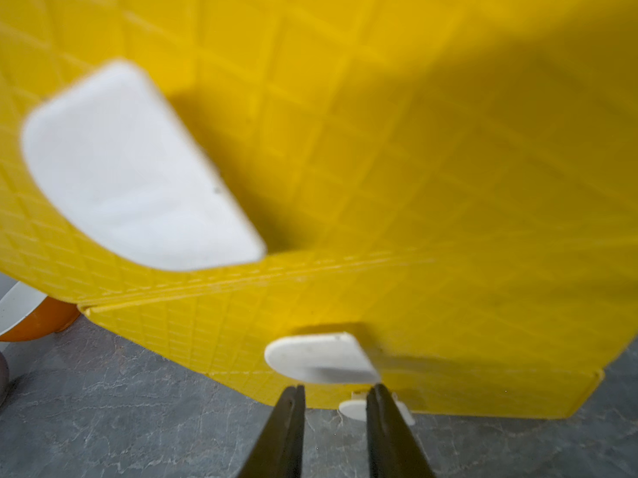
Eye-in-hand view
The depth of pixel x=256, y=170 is 0.05 m.
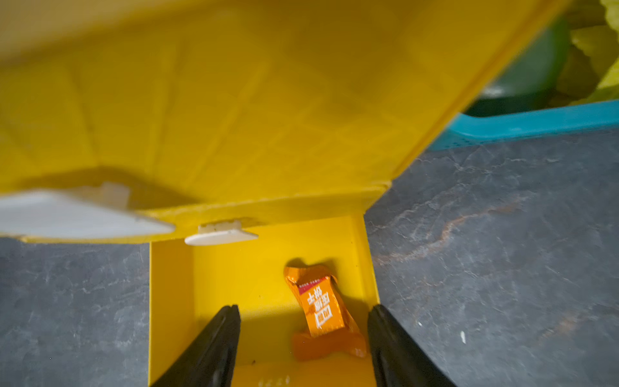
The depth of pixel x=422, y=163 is 0.23 m.
